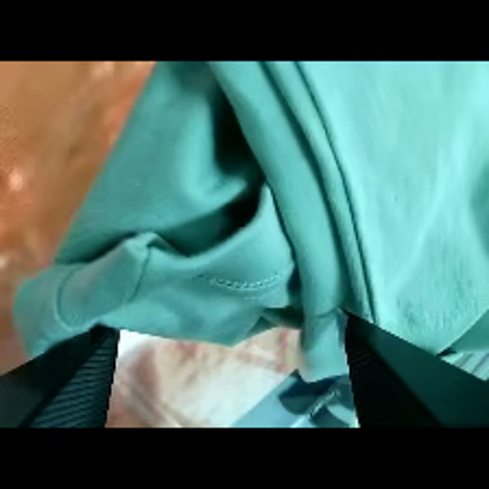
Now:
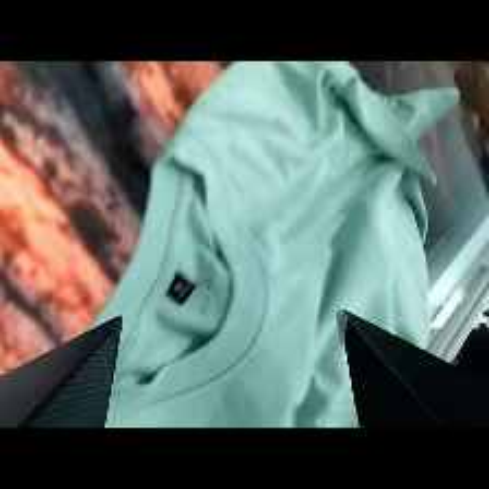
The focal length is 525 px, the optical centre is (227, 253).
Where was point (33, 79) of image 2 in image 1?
out of view
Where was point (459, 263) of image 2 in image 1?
out of view
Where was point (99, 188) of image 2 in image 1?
out of view
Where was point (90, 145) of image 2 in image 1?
out of view
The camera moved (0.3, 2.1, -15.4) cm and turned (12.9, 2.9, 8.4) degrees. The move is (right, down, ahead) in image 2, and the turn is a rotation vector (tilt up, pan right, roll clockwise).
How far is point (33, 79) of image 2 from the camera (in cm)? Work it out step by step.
In image 1: out of view, so can't triangulate
Depth by eye ≈ 24.5 cm
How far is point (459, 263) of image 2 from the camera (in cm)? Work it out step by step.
In image 1: out of view, so can't triangulate
Depth by eye ≈ 70.2 cm
